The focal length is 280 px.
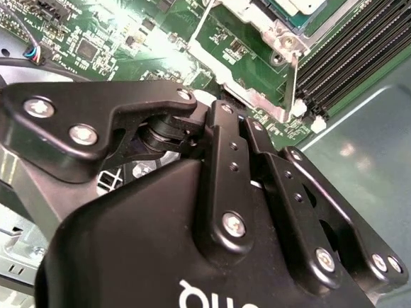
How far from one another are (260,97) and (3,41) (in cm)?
18.3

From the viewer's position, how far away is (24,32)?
6.92 inches

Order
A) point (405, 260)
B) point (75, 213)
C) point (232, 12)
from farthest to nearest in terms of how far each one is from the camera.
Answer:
point (405, 260) > point (232, 12) > point (75, 213)

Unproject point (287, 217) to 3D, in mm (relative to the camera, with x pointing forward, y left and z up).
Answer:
(85, -25, -19)

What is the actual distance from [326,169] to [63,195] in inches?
6.53

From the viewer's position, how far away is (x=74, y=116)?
0.254ft

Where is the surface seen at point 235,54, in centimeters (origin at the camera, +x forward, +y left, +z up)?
(17.9, -1.9, 6.4)

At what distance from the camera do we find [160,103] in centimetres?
10.7

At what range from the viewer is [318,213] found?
0.359 ft

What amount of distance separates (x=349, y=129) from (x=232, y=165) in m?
0.132

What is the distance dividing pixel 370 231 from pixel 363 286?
0.023 m

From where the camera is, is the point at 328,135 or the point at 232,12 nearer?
the point at 232,12

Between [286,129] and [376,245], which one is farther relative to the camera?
[286,129]

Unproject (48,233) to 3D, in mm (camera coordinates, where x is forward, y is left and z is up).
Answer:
(70, 40, -20)

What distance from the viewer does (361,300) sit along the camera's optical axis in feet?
0.266

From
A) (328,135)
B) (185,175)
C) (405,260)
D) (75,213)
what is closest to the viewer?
(75,213)

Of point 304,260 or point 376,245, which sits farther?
point 376,245

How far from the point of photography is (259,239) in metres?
0.080

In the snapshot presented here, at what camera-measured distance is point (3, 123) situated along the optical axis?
68 mm

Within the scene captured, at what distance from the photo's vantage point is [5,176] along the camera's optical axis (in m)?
0.075

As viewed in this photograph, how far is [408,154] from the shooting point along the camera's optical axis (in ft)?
0.560

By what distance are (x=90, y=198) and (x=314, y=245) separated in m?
0.062

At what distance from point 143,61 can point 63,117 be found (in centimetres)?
12.2
